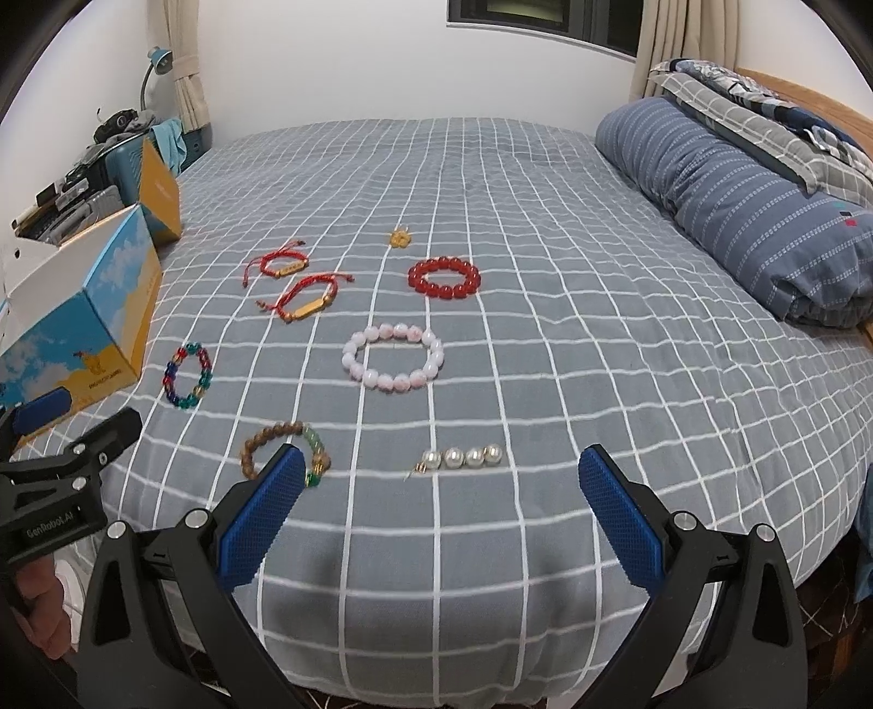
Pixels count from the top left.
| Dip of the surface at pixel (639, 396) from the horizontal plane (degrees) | 0 |
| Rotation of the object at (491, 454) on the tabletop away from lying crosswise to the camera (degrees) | 7 |
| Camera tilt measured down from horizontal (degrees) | 45 |
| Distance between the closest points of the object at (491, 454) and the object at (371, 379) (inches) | 2.1 |
